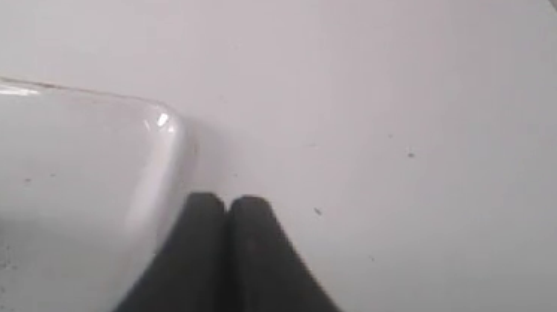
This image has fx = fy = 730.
Projected onto the approach axis, the distance from the fingertips to the tray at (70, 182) comes to 23.2 centimetres.
To grasp the tray, the jaws have to slide left.
